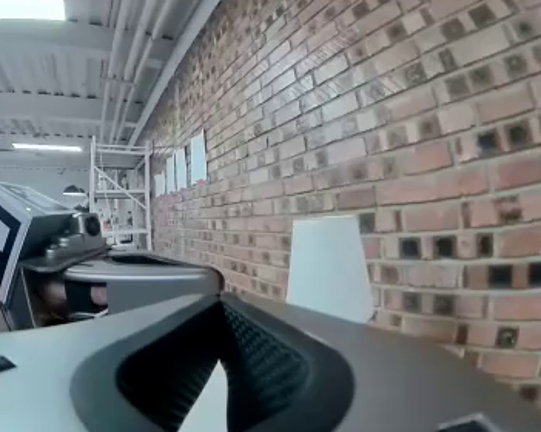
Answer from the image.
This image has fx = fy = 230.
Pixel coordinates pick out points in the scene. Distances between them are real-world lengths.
Now find how far the point at <362, 181> is from the point at <264, 73>. Round it.
Straight line: 56 centimeters.
What distance separates the point at <273, 19> from the camera? Round it.
70 centimeters or so.
What's the camera's distance to the point at <258, 74>? Round it.
It's roughly 81 centimeters from the lens.
Not the pixel distance, the real one: how far is the point at <174, 216> from the point at <48, 264>? Round it.
roughly 164 centimeters
How far is the point at <170, 293> from me, looking through this camera? Round it.
About 14 centimeters.
Quick one: depth of the point at <264, 73>? Round it.
The depth is 78 centimeters.
Looking at this photo, is the point at <362, 181> or the point at <174, 216> farther from where the picture was taken?
The point at <174, 216>, by depth.
What's the camera depth reading for the point at <48, 264>? Round it.
The point at <48, 264> sits about 11 centimeters away.
